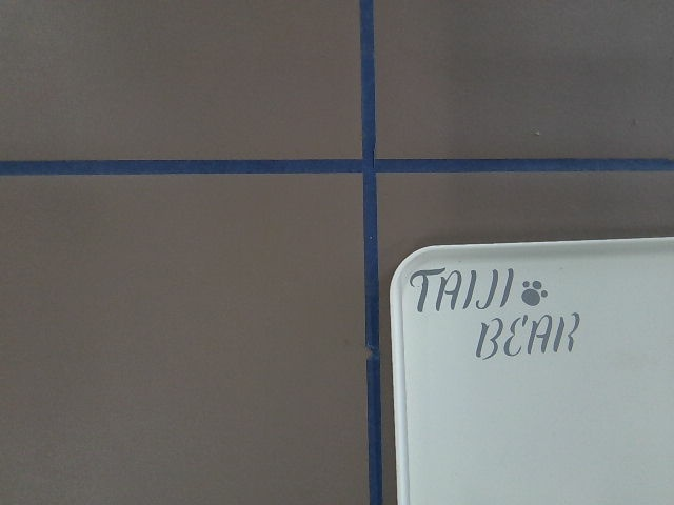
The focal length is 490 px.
Q: depth from camera for the point at 305,91
Report lengths in m.
A: 0.352 m
Q: Estimate the distance from the camera to the point at 503,282. Report lengths in m.
A: 0.364 m
Q: Distance, the point at 503,282 to the point at 305,91? Report lengths in m.
A: 0.202 m
Q: Could you estimate how far the point at 284,388 is from the camera? Report lengths in m.
A: 0.354 m
Q: Estimate depth: the point at 553,445. Report lengths in m.
A: 0.369 m
Q: Under 0.74 m from the camera, the point at 335,266?
A: yes
Q: distance camera the point at 25,411
Report lengths in m.
A: 0.338 m
